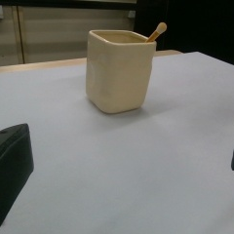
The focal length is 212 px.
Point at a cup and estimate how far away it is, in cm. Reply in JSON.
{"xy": [119, 71], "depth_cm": 28.5}
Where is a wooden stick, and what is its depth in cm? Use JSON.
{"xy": [158, 32], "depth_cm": 29.1}
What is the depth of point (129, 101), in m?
0.33
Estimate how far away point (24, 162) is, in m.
0.08
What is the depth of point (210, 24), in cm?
119.2
